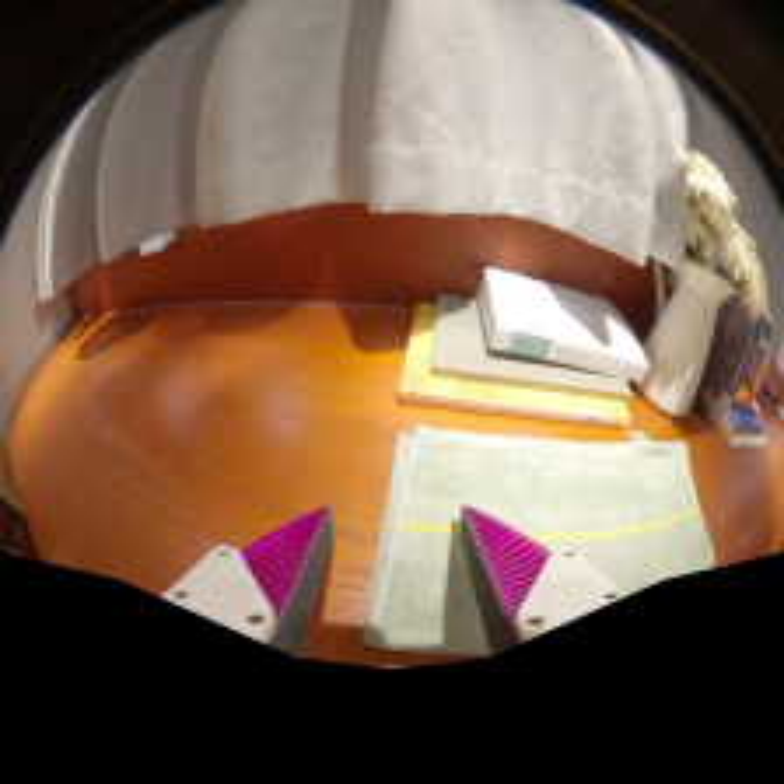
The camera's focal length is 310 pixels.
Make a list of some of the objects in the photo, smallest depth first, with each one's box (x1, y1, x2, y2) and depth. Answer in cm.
folded green towel: [364, 427, 714, 654]; 19.7 cm
white book: [476, 266, 648, 382]; 31.1 cm
yellow book: [396, 301, 630, 427]; 31.2 cm
gray book: [434, 294, 630, 399]; 34.2 cm

